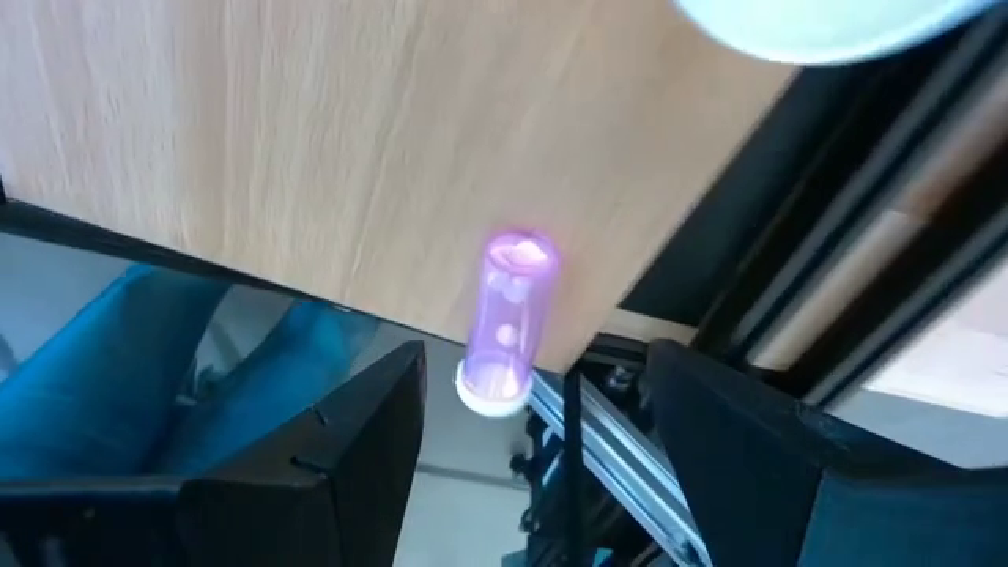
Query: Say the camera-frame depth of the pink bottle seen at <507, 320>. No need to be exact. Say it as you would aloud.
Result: seventeen centimetres
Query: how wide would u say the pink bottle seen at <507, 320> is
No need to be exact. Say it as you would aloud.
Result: two centimetres
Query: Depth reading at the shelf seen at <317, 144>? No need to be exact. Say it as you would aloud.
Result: fifteen centimetres
